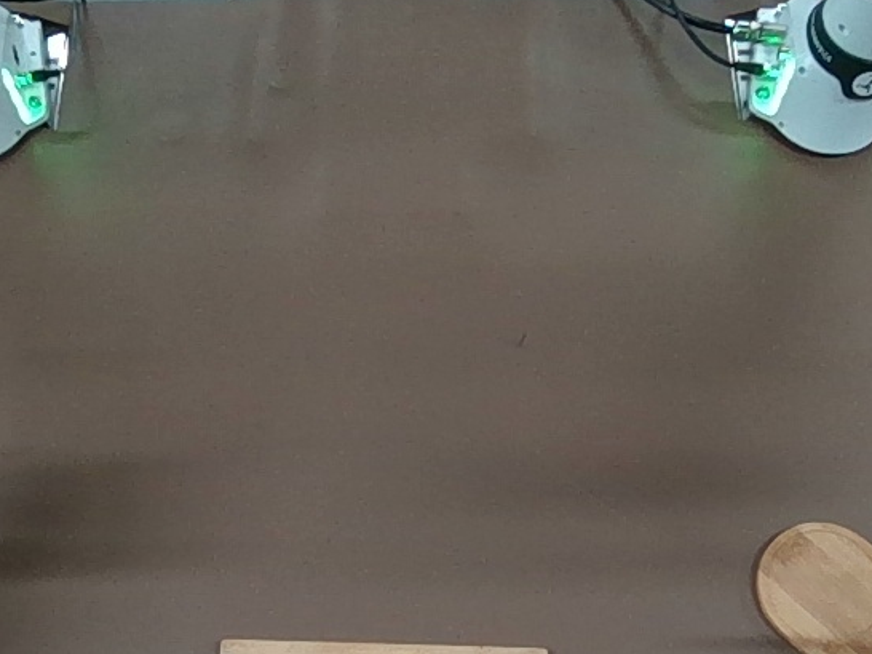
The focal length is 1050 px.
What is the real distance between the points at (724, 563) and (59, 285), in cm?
80.9
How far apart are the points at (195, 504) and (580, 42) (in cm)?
76.5
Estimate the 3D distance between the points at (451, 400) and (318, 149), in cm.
36.8
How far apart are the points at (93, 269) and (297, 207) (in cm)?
25.2
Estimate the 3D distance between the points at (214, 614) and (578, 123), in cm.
74.1
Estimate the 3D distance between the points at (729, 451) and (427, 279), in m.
0.391
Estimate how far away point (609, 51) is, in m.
1.338
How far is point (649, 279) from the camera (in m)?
1.222
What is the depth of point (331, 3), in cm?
136.1
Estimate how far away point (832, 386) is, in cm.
116.9
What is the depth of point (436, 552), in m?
1.109
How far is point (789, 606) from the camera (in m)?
1.069
